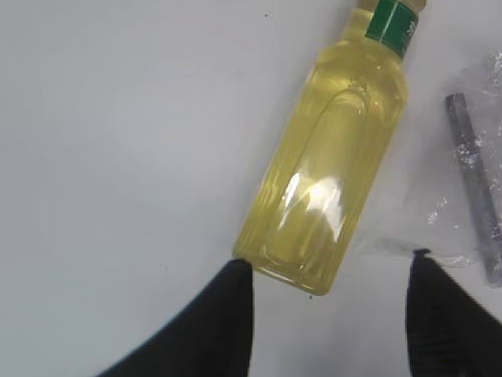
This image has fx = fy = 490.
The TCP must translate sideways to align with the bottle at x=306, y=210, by 1.1 centimeters to the left.
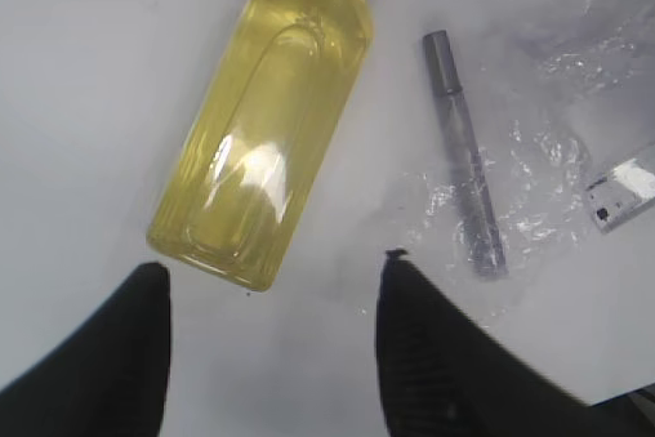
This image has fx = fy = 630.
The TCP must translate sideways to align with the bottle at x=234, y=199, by 1.5 centimeters to the left.
